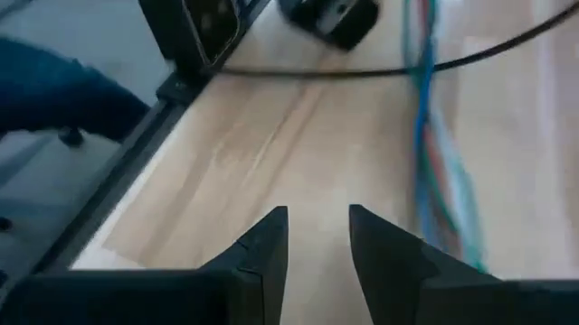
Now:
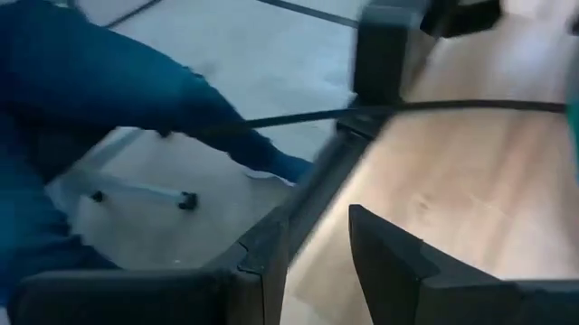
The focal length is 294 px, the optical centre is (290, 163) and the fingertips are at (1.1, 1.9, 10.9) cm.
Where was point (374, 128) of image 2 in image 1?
[191, 95]
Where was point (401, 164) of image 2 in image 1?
[209, 121]
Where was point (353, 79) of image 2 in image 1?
[160, 49]
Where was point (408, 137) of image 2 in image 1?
[218, 99]
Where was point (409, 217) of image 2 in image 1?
[210, 164]
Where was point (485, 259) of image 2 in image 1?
[264, 190]
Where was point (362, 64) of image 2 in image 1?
[158, 34]
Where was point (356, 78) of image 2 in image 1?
[161, 47]
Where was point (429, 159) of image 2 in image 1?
[233, 114]
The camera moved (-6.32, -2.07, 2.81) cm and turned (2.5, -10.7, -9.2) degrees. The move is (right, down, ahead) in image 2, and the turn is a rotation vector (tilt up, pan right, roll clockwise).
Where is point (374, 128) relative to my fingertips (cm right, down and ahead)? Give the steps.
In image 1: (191, 95)
Lens distortion: small
Without the rotation = (191, 95) rotated by (-2.5, 10.7, 9.2) degrees = (260, 101)
Parallax in x = 260 - 374 = -114 px
Pixels from centre = 260 - 290 = -30 px
Depth = (focal length · move right - pixels from centre · move ahead) / parallax = (294 · (-6.32) - (-30) · 2.81) / (-114) = (-1858.08 - (-84.3)) / (-114) = -1773.78 / (-114) = 15.6 cm
Right of the camera = (x - centre x) · depth / focal length = (374 - 290) · 15.6 / 294 = 4.5 cm
Down from the camera = (y - centre y) · depth / focal length = (128 - 163) · 15.6 / 294 = -1.9 cm
From the fingertips = (right, down, depth) - fingertips = (4.5, -1.9, 15.6) - (1.1, 1.9, 10.9) = (3.4, -3.8, 4.7) cm
Between the fingers? no
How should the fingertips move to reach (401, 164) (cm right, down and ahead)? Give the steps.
In image 1: (209, 121)
Lens distortion: small
Without the rotation = (209, 121) rotated by (-2.5, 10.7, 9.2) degrees = (272, 127)
Parallax in x = 272 - 401 = -129 px
Pixels from centre = 272 - 290 = -18 px
Depth = (focal length · move right - pixels from centre · move ahead) / parallax = (294 · (-6.32) - (-18) · 2.81) / (-129) = (-1858.08 - (-50.58)) / (-129) = -1807.5 / (-129) = 14.0 cm
Right of the camera = (x - centre x) · depth / focal length = (401 - 290) · 14.0 / 294 = 5.3 cm
Down from the camera = (y - centre y) · depth / focal length = (164 - 163) · 14.0 / 294 = 0.0 cm
From the fingertips = (right, down, depth) - fingertips = (5.3, 0.0, 14.0) - (1.1, 1.9, 10.9) = (4.2, -1.9, 3.1) cm
Between the fingers? no
